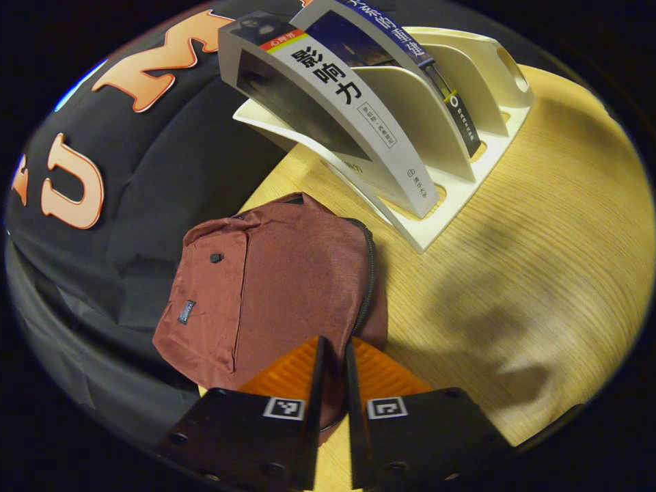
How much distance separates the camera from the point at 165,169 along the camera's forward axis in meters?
0.359

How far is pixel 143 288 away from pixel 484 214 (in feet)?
2.629

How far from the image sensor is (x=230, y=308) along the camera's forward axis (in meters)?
0.229

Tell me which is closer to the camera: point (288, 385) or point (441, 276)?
point (288, 385)

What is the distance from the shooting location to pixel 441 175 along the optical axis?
193mm

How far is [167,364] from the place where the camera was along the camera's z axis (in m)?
0.488

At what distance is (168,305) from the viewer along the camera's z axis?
29.7cm

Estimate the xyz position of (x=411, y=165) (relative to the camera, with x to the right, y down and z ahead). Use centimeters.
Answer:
(6.4, -7.0, 14.8)

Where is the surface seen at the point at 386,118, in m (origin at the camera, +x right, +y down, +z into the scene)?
(0.038, -0.094, 0.115)

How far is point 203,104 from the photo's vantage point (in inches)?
12.38

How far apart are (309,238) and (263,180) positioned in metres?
0.426

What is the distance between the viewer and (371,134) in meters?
0.120

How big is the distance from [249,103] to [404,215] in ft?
0.821

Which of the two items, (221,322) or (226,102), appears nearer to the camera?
(221,322)

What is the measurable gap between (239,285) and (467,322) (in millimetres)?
231

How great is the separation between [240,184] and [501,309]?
0.576 m

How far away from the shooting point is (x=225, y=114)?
1.186ft

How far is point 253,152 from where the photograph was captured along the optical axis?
467 millimetres

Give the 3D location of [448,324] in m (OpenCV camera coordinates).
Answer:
(0.093, 0.068, 0.139)

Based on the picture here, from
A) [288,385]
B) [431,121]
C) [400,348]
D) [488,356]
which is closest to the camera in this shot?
[288,385]

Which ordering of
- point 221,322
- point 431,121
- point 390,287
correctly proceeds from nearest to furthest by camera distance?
point 431,121 → point 390,287 → point 221,322

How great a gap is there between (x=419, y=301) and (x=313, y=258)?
0.316ft

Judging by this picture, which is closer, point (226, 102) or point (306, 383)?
point (306, 383)
